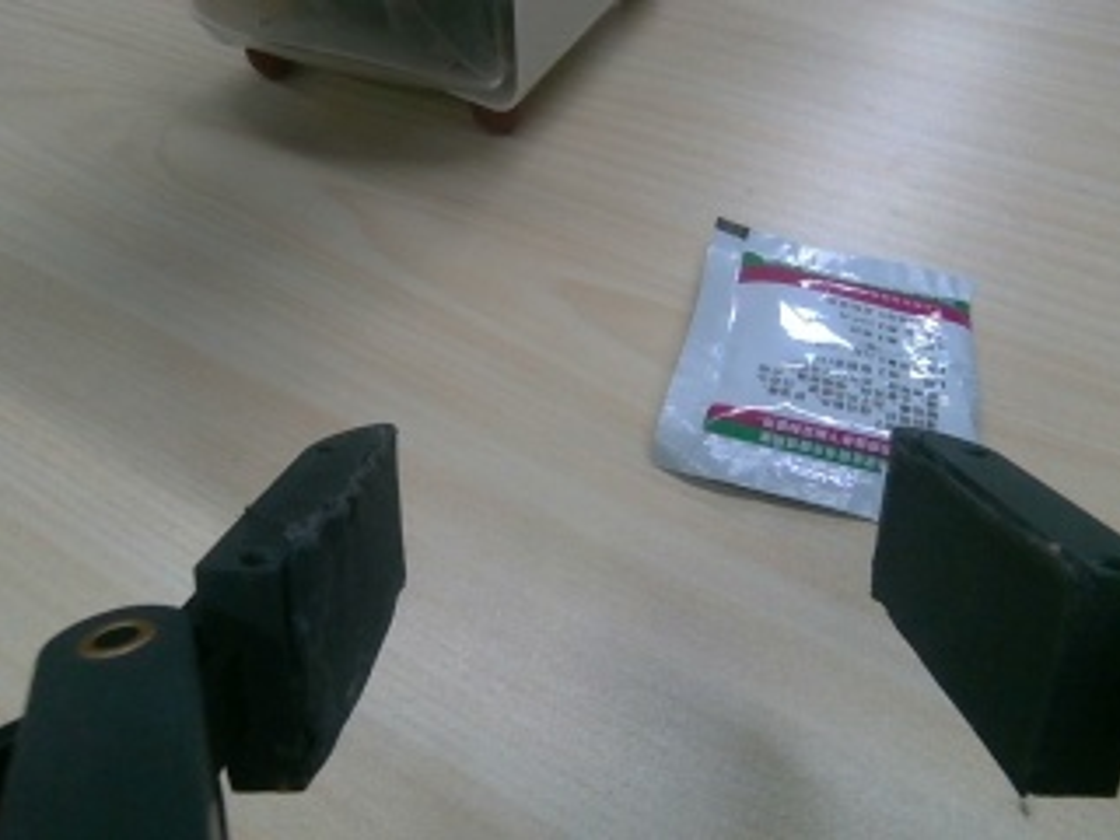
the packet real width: 6.5cm
